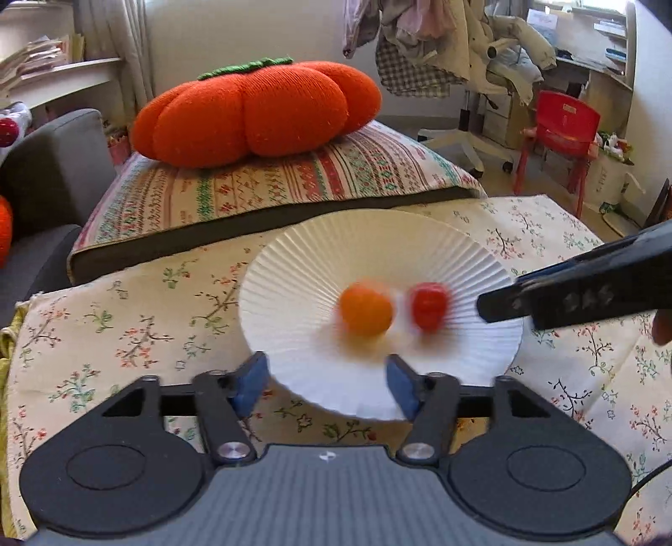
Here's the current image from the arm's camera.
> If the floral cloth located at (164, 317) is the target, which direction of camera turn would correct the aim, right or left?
left
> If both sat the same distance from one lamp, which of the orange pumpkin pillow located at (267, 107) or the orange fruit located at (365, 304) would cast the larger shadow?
the orange pumpkin pillow
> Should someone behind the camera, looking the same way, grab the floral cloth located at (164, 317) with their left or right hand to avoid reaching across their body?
left
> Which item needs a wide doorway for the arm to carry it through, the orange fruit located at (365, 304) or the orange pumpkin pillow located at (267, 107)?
the orange pumpkin pillow
